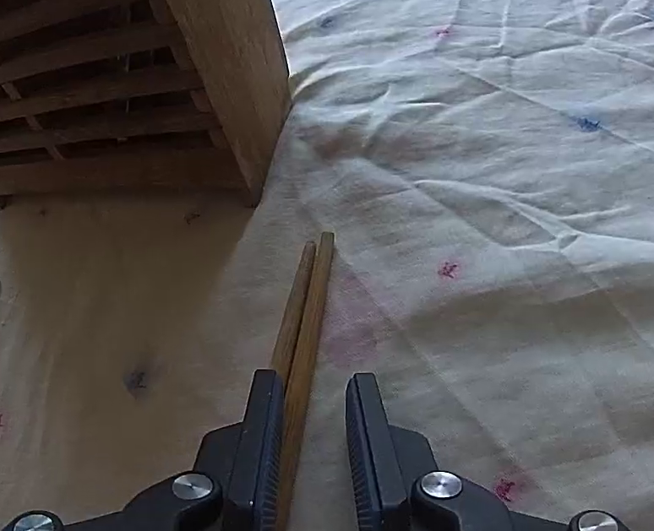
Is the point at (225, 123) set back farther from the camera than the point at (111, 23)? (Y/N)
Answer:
Y
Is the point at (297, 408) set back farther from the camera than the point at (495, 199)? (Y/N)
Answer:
N
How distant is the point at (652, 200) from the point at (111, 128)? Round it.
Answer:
18 cm
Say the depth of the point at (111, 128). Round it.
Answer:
15 cm
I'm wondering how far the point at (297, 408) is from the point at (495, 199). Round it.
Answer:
9 cm
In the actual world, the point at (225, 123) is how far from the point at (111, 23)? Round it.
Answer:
5 cm
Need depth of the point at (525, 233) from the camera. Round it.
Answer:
15 cm
